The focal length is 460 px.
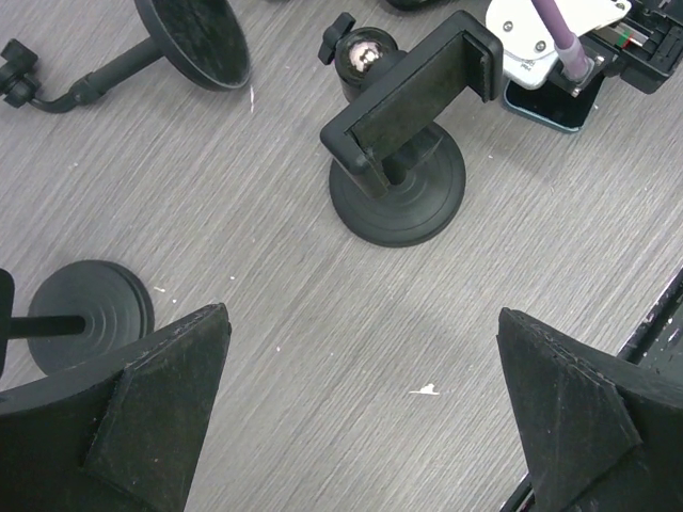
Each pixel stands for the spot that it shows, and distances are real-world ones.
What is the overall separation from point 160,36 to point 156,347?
0.970ft

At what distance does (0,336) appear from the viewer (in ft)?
0.93

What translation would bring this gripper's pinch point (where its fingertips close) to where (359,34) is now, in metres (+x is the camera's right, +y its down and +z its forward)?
(0.002, -0.111, 0.042)

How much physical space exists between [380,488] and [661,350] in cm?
24.5

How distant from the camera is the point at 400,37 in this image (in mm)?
401

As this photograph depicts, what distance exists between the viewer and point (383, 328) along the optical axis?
0.38 metres

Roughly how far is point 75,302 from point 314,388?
219 mm

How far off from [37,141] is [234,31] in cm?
21.6

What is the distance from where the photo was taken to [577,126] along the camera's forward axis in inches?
14.22

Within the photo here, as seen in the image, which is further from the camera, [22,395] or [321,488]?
[321,488]

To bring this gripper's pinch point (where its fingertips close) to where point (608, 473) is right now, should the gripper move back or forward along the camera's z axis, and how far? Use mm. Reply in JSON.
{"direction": "back", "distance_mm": 72}

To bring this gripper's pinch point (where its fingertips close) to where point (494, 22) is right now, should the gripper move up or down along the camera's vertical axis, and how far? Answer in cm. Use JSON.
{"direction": "up", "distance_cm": 14.1}

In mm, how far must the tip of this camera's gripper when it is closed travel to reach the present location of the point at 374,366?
240

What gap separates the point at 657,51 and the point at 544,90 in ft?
0.39

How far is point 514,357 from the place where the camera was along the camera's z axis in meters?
0.13

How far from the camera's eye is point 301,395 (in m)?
0.39

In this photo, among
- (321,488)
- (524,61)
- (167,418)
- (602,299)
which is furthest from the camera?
(321,488)

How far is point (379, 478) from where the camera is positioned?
0.37 meters

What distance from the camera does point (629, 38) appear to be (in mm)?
250

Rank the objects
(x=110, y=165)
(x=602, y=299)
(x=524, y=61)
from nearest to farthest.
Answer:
1. (x=524, y=61)
2. (x=602, y=299)
3. (x=110, y=165)

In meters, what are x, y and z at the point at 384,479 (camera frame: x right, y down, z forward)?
(0.035, 0.180, 0.367)

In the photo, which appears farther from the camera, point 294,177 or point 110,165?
point 110,165

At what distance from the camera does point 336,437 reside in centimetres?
37.7

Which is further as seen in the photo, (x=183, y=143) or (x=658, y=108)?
(x=183, y=143)

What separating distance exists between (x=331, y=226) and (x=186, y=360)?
284mm

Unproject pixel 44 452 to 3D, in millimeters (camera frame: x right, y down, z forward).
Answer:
(-42, 28, 68)

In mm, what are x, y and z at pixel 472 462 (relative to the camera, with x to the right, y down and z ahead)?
(104, 163, 357)
